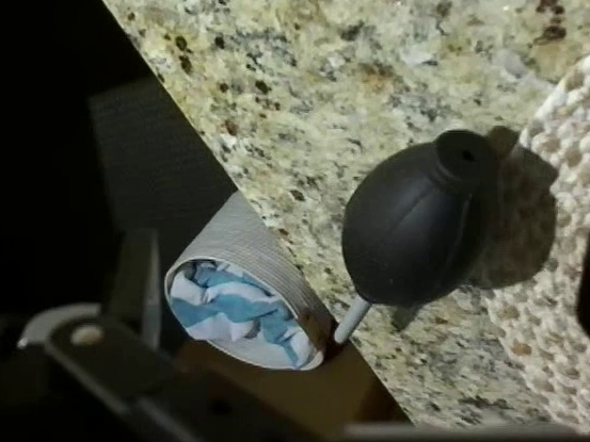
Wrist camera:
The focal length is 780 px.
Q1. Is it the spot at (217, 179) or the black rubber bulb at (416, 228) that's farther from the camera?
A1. The spot at (217, 179) is farther.

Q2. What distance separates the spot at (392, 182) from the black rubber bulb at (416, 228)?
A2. 1.8 centimeters

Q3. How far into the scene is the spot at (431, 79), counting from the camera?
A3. I'd estimate 28.3 centimeters.

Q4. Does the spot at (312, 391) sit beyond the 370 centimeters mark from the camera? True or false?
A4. False

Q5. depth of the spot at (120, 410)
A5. Looks like 9.6 centimeters.

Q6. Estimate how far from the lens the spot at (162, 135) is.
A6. The depth is 208.2 centimeters.

